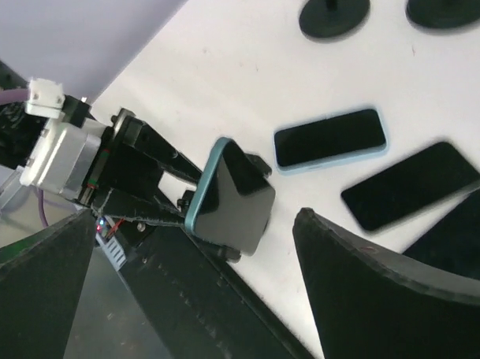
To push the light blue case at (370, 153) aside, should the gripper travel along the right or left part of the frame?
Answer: Right
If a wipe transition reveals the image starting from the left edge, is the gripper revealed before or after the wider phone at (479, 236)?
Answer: Before
